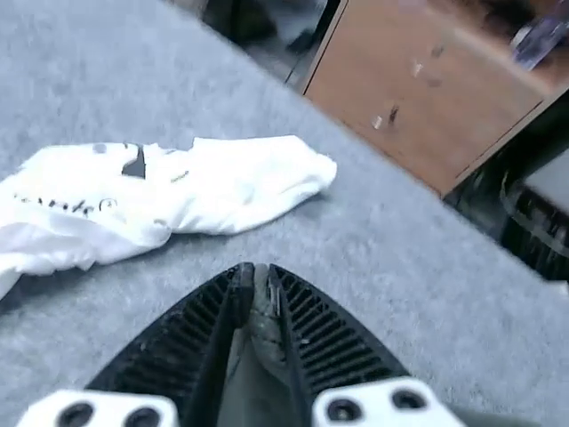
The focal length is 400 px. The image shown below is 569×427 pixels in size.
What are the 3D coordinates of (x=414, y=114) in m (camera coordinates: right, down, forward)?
(0.338, -0.229, 0.973)

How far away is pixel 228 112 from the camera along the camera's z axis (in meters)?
0.372

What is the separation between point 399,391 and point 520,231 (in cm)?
135.3

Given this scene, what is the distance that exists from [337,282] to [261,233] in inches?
2.67

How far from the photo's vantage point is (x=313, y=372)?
0.087 m

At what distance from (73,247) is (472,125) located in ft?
3.037

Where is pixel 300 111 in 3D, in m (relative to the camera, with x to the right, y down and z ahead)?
(0.026, -0.096, 0.396)

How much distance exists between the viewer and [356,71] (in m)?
0.961

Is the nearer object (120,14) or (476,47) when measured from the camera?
(120,14)

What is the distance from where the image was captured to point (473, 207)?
4.249 feet

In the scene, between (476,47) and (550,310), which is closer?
(550,310)

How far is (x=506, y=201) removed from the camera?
51.19 inches

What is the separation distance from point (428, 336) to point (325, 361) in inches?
9.39

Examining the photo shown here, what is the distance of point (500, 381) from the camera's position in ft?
0.956

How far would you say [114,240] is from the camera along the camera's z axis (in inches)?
9.56

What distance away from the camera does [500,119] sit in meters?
0.895

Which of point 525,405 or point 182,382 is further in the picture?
point 525,405
